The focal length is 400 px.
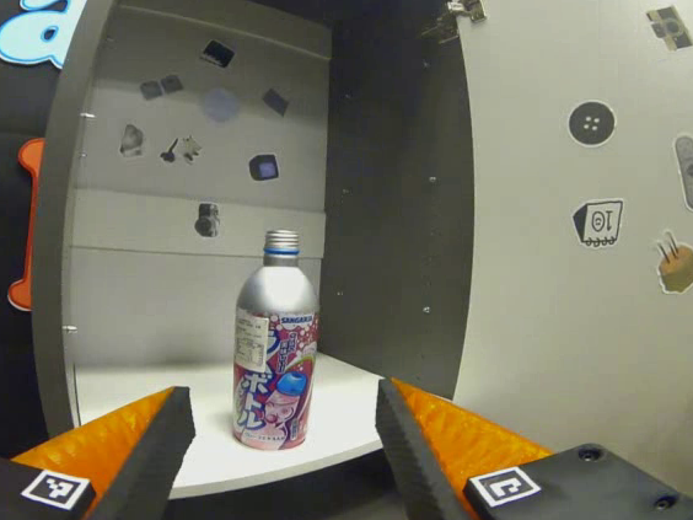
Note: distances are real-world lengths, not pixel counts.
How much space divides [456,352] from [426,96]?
0.325 m

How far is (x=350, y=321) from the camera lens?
0.540 meters

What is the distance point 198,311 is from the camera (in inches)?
18.91

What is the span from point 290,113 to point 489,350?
444 mm

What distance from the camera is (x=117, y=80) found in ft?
1.246

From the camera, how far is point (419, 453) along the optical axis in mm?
105

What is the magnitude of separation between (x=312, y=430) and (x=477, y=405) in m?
0.160

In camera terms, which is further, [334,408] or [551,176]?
[334,408]

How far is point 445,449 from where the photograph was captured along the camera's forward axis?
0.346ft

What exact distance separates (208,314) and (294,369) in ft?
0.838

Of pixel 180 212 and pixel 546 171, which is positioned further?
pixel 180 212

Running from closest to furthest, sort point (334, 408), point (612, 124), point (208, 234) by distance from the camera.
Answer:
point (612, 124), point (334, 408), point (208, 234)

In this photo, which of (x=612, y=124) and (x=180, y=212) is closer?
(x=612, y=124)

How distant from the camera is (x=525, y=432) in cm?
30.9

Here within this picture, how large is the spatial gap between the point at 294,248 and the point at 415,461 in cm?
21.4

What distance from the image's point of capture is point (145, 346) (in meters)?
0.443

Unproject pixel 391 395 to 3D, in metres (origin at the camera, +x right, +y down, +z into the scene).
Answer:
(0.019, 0.060, 0.147)

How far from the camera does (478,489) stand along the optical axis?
75 mm

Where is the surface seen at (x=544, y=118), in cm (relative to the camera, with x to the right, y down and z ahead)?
(18.2, -13.4, 30.2)

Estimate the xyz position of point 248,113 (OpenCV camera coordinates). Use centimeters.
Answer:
(-13.1, -22.7, 49.9)

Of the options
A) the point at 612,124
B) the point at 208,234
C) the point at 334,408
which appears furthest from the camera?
the point at 208,234

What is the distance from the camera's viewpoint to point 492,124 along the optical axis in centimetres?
34.9

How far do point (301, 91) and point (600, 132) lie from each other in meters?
0.436
